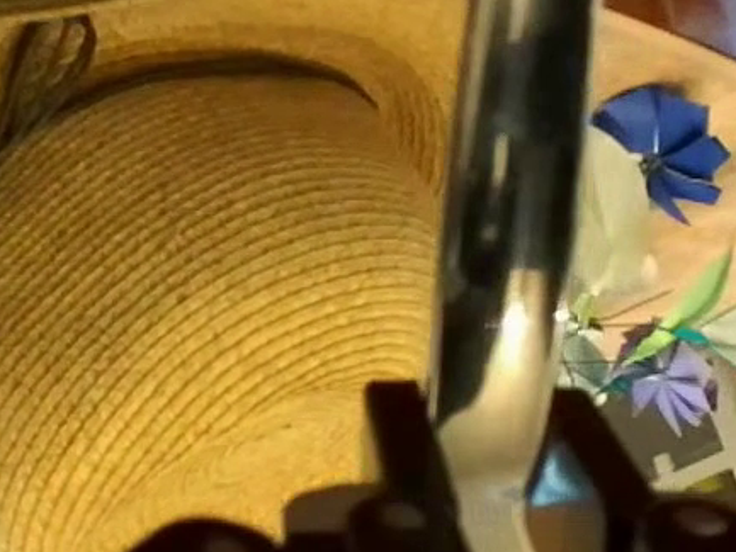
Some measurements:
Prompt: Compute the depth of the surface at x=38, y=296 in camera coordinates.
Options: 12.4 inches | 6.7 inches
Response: 12.4 inches

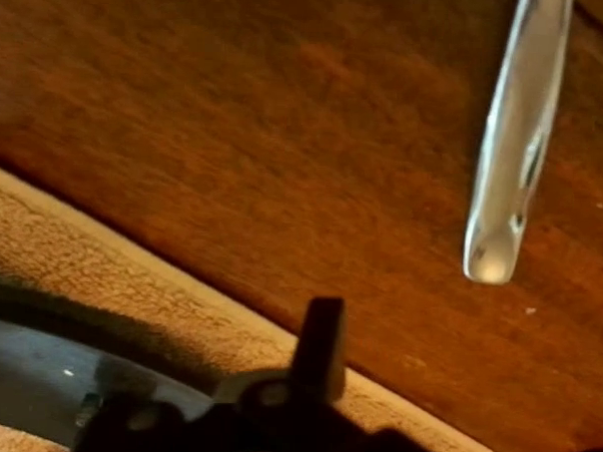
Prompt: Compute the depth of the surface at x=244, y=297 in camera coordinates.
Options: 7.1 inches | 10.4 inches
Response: 10.4 inches

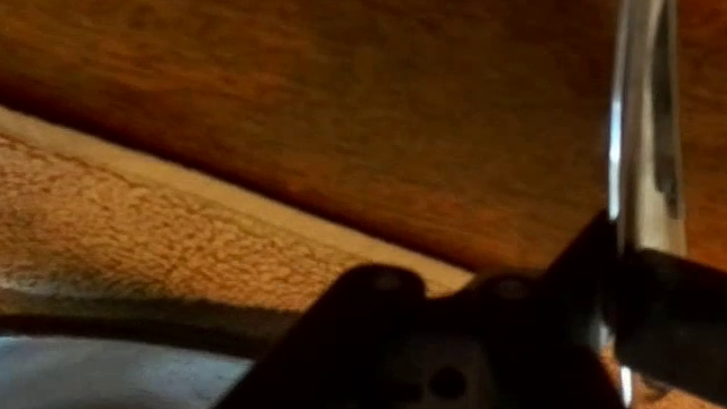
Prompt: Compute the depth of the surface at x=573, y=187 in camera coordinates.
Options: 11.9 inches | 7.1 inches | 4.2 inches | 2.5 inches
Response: 7.1 inches

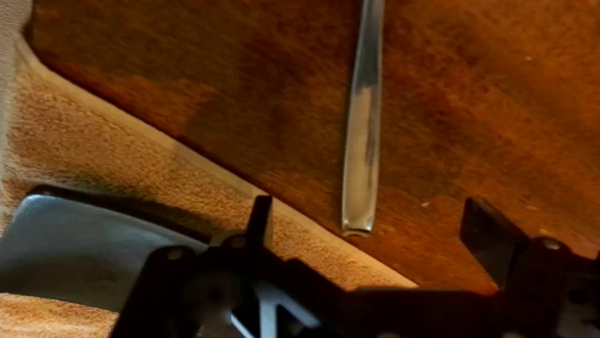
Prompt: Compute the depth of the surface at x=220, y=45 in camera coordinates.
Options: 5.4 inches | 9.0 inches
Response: 5.4 inches

